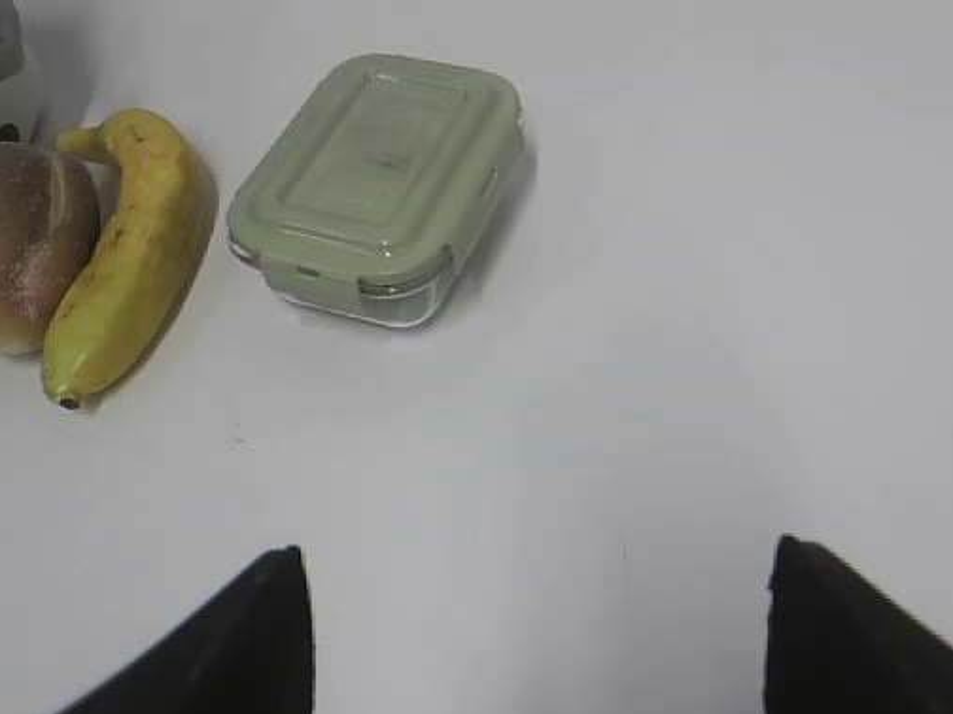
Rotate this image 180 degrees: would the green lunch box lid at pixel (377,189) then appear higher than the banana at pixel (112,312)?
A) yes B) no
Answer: B
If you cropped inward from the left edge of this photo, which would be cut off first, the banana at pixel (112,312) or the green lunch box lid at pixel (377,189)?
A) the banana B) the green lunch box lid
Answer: A
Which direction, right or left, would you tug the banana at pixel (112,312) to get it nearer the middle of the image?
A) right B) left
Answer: A
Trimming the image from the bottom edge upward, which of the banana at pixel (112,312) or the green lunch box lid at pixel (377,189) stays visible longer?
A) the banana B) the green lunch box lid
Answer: B
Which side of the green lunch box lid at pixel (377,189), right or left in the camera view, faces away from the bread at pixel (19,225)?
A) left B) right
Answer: B
